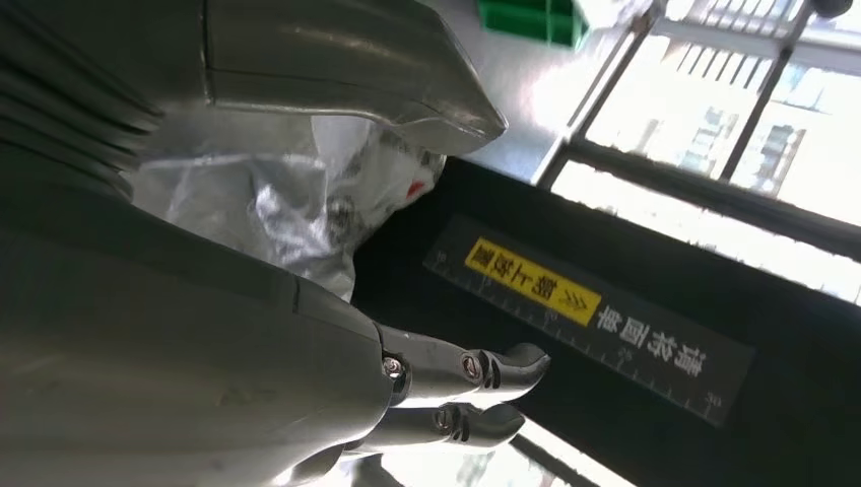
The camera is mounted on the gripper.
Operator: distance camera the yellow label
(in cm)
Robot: 28
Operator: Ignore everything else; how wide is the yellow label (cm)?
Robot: 2
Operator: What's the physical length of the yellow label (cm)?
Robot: 9
